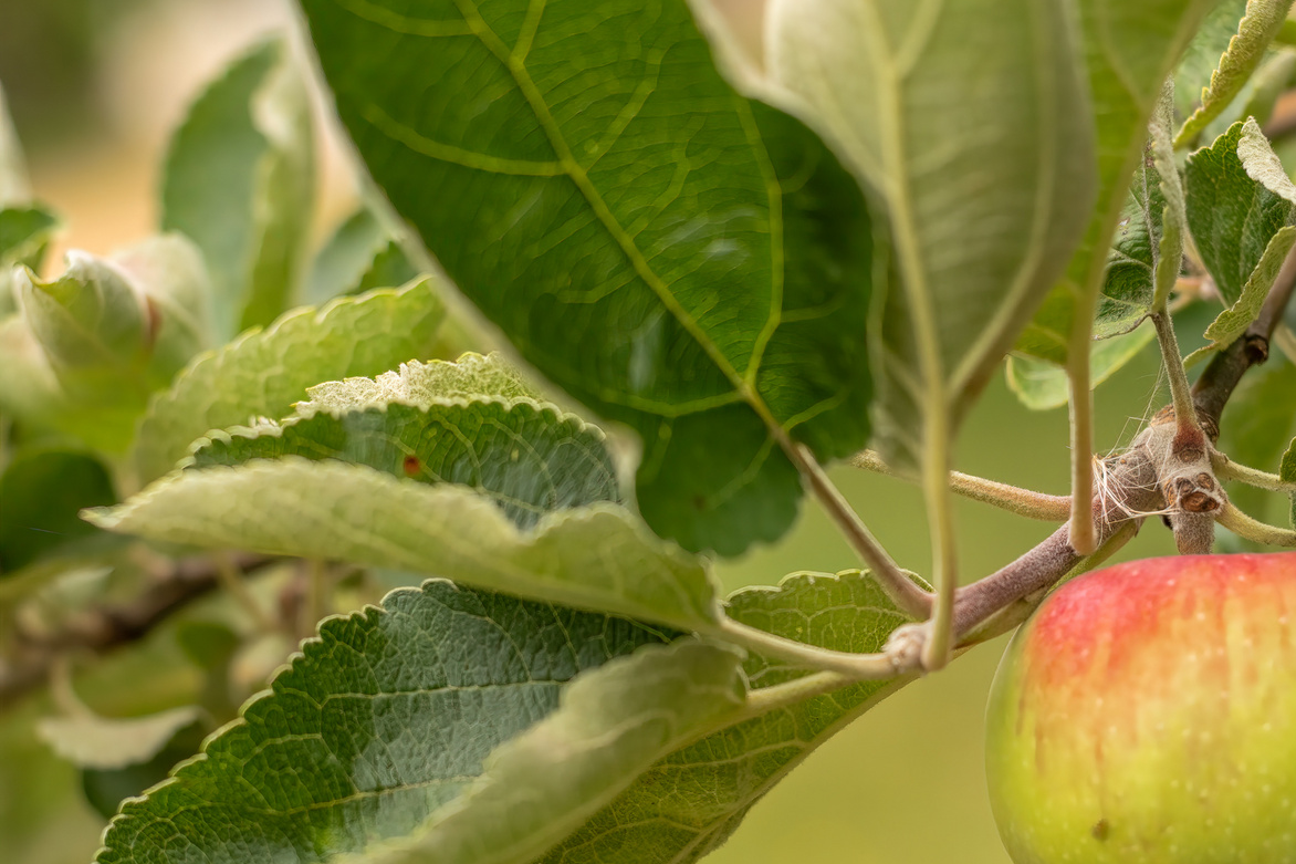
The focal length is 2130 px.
the green leaf near [430, 497] max extent: 2.9 inches.
the large dark green leaf near [697, 780] camera range: 11.8 inches.
